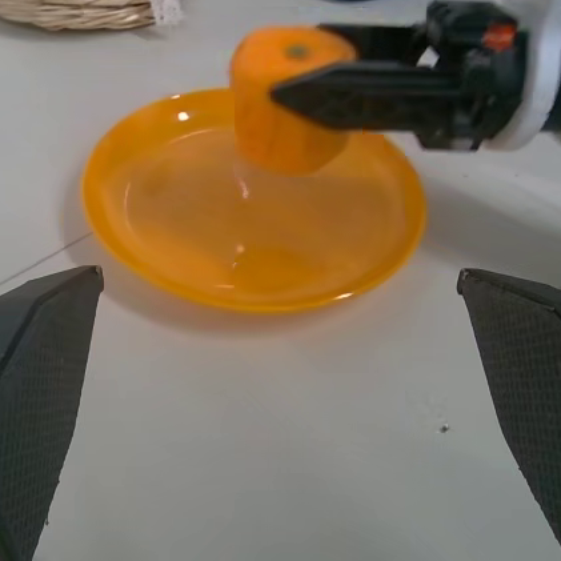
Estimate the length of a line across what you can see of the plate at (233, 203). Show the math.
True span ≈ 17.9 cm
Endpoints: (90, 159), (409, 257)
Span in the image = √((409 - 90)² + (257 - 159)²) = 334 px
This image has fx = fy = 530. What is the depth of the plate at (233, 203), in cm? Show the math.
Depth = focal length · true span / span in the image = 530 · 17.9 / 334 = 28.4 cm
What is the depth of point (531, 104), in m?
0.202
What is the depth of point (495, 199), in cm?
32.2
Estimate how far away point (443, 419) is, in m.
0.215
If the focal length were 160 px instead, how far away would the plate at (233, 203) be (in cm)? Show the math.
Depth = focal length · true span / span in the image = 160 · 17.9 / 334 = 8.6 cm
